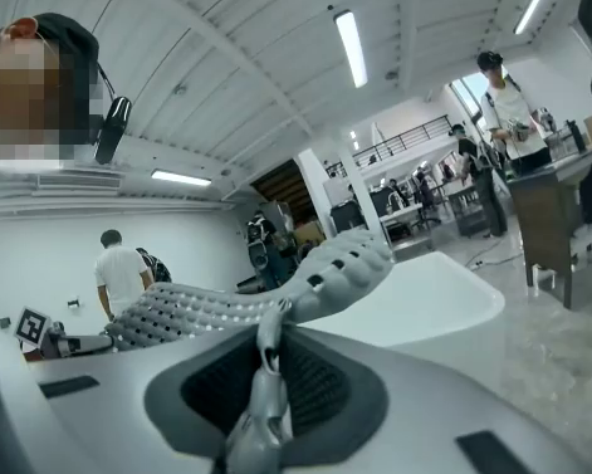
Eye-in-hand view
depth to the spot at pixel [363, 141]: 4554 millimetres.
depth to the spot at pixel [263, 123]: 3531 millimetres.
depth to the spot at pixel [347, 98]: 3400 millimetres.
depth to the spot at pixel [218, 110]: 2710 millimetres.
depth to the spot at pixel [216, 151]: 3965 millimetres.
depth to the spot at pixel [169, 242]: 3555 millimetres.
